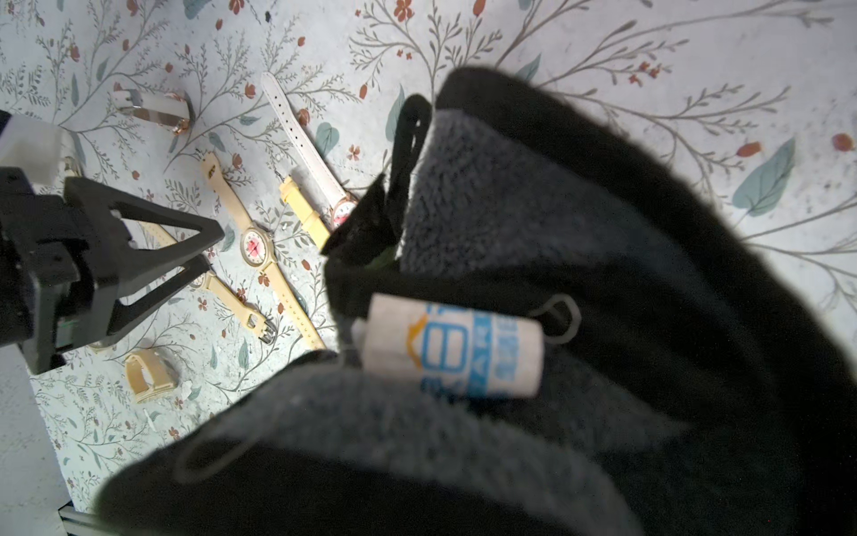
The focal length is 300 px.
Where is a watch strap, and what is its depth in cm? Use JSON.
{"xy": [210, 164], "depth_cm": 26.5}
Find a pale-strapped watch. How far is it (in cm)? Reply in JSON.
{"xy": [257, 244], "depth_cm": 25.8}
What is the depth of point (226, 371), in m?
0.304
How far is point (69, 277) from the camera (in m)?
0.146
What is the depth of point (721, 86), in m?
0.141
